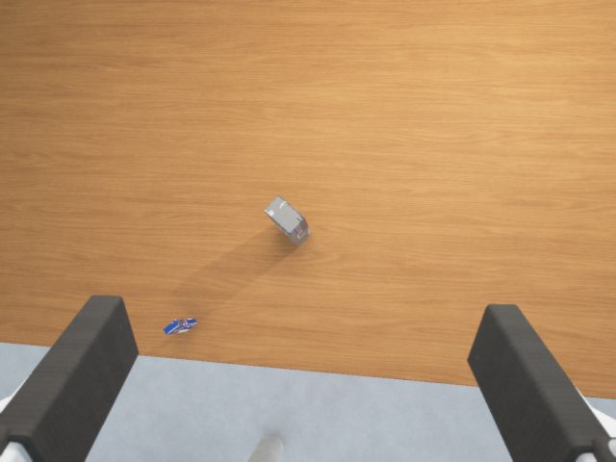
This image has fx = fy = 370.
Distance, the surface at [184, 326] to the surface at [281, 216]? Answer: About 215 mm.
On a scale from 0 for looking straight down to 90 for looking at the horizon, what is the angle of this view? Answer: About 13°.
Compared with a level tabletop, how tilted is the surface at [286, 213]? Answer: About 0°.
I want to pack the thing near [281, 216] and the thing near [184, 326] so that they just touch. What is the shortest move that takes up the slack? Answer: About 186 mm.
